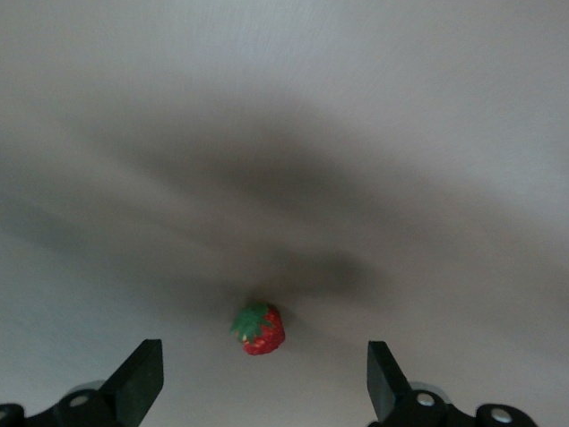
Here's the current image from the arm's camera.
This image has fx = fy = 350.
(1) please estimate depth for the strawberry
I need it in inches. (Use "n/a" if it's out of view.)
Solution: 8.4
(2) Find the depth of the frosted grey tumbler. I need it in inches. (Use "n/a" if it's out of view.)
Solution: n/a
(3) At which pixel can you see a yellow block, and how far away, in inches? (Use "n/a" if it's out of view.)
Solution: n/a
